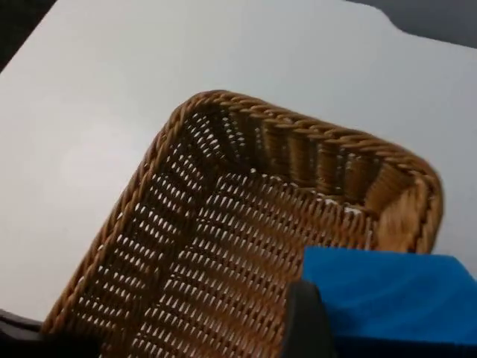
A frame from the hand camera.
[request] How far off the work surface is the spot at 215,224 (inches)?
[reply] 1.6
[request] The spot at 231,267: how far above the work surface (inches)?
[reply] 1.6
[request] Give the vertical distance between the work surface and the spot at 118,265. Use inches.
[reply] 4.2
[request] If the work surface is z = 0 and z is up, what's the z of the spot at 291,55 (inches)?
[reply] 0.0
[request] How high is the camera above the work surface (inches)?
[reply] 16.9
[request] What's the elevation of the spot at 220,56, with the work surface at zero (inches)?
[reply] 0.0
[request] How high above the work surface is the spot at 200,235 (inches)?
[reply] 1.6
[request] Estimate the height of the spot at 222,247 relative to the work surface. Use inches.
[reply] 1.6
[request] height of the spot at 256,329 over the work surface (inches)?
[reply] 1.6
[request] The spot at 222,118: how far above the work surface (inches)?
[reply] 4.7
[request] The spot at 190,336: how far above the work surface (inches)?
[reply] 1.6
